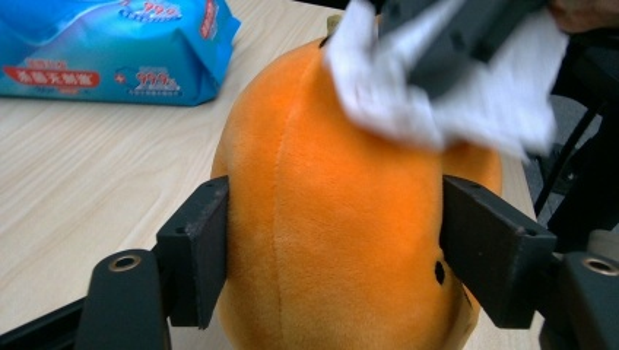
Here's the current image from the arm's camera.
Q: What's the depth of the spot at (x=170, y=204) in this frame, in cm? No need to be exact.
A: 19 cm.
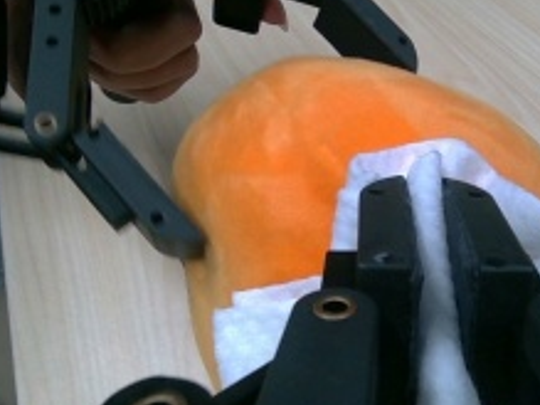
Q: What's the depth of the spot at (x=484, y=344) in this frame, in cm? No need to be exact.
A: 7 cm.
